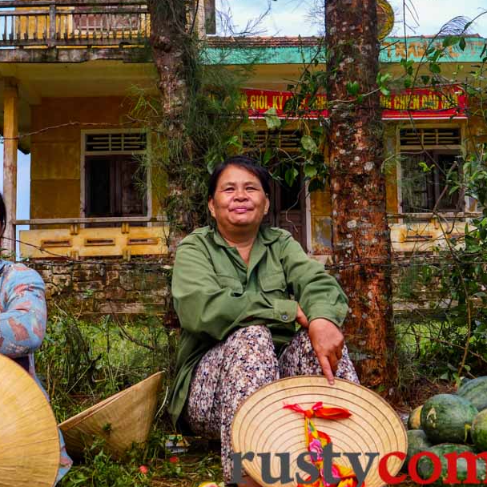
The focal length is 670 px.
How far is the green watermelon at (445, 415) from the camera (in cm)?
267.6
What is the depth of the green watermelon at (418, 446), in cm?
276.0
